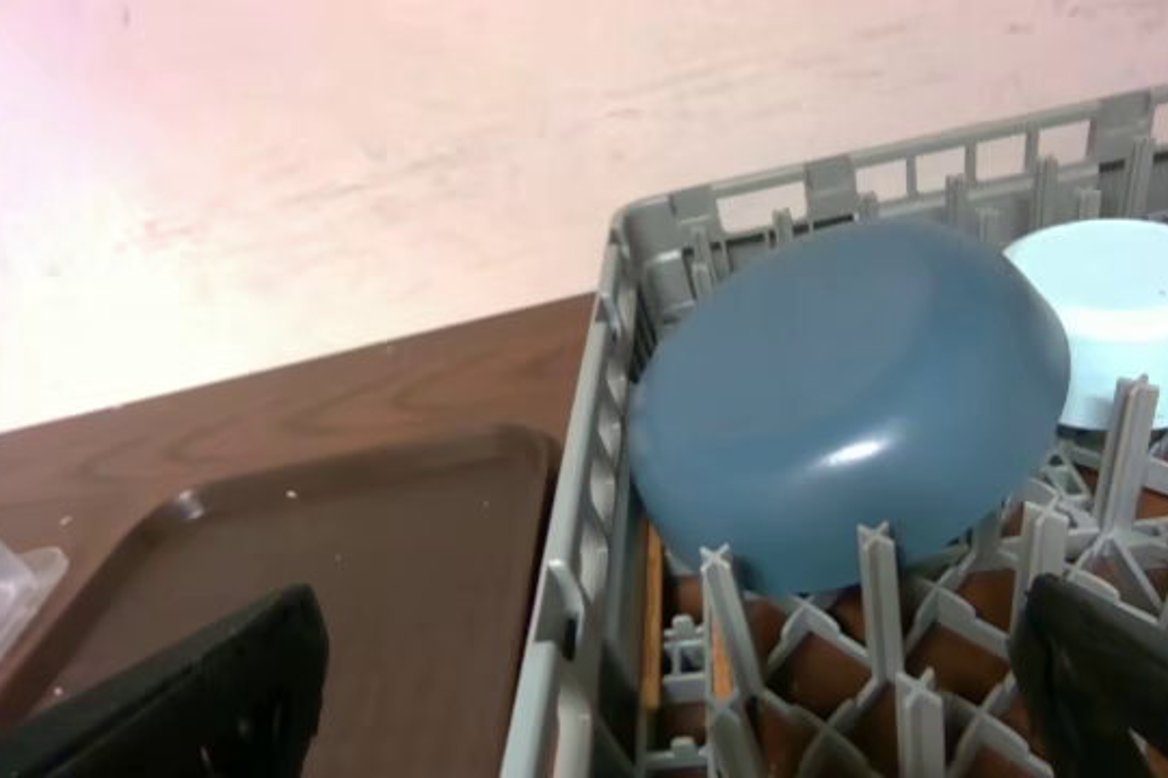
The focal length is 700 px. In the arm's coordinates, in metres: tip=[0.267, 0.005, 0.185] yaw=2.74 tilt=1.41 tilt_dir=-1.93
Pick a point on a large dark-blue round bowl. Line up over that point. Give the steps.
Large dark-blue round bowl: pixel (838, 400)
Where the gripper would land: below the image
Offset right in the image ~ 0.046 m
Offset up in the image ~ 0.149 m
Image right, in the arm's axes = (cos(yaw), sin(yaw)) = (cos(2.74), sin(2.74)) = (-0.920, 0.391)
Image up, in the arm's axes = (-sin(yaw), cos(yaw)) = (-0.391, -0.920)
Move = offset right * image right + offset up * image up = 0.046 * (-0.920, 0.391) + 0.149 * (-0.391, -0.920) = (-0.101, -0.119) m
Goal = tip + move = (0.267, 0.005) + (-0.101, -0.119) = (0.166, -0.114) m
Distance to move = sqrt((-0.101)**2 + (-0.119)**2) = 0.156 m
Lined up before the move (within 0.02 m)? 0.156 >= 0.02, so no
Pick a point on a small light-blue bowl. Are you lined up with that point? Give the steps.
Small light-blue bowl: pixel (1151, 314)
Where the gripper would land: below the image
Offset right in the image ~ 0.175 m
Offset up in the image ~ 0.185 m
Image right, in the arm's axes = (cos(yaw), sin(yaw)) = (cos(2.74), sin(2.74)) = (-0.920, 0.391)
Image up, in the arm's axes = (-sin(yaw), cos(yaw)) = (-0.391, -0.920)
Move = offset right * image right + offset up * image up = 0.175 * (-0.920, 0.391) + 0.185 * (-0.391, -0.920) = (-0.233, -0.102) m
Goal = tip + move = (0.267, 0.005) + (-0.233, -0.102) = (0.034, -0.097) m
Distance to move = sqrt((-0.233)**2 + (-0.102)**2) = 0.254 m
Lined up (within 0.02 m)? 0.254 >= 0.02, so no
